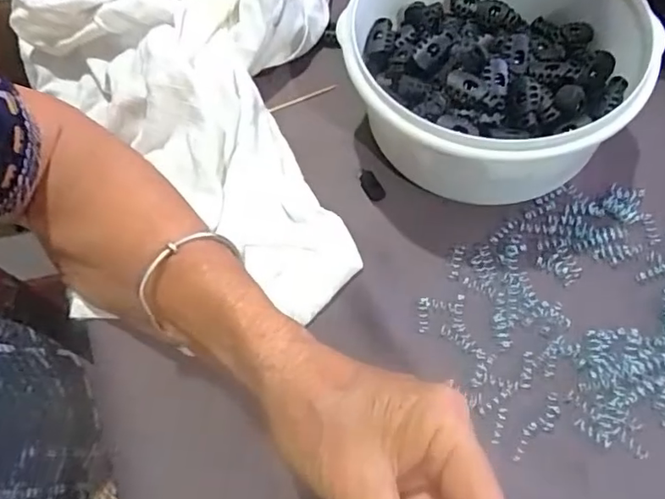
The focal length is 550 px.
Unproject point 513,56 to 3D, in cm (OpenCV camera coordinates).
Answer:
(9.8, -10.4, 28.8)

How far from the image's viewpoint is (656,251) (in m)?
0.294

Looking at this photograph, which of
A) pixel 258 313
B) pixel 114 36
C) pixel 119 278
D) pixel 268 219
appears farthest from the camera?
pixel 114 36

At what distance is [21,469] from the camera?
0.246 meters

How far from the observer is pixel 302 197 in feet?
1.079

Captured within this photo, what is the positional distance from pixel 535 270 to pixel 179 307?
18.8 cm

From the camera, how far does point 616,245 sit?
0.978 feet

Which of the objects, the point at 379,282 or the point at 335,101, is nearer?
the point at 379,282

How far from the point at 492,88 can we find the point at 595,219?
0.331 feet

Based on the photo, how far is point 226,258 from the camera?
276mm

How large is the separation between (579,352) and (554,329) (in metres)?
0.017

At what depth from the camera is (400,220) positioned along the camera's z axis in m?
0.326

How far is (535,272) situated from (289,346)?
0.147 m

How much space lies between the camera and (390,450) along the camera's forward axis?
21.6 cm

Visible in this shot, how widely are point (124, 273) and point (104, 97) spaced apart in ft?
0.522

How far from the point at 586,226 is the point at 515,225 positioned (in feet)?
0.134

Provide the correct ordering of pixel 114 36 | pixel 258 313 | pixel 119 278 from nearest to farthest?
pixel 258 313
pixel 119 278
pixel 114 36

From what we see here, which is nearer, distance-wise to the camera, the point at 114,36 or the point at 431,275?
the point at 431,275

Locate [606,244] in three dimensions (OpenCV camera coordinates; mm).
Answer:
(156, -3, 299)

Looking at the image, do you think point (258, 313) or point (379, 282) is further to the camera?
point (379, 282)

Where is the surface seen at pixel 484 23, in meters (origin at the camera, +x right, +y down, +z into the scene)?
(0.093, -0.137, 0.325)

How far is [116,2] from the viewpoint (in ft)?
1.152

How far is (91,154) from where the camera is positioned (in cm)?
29.9
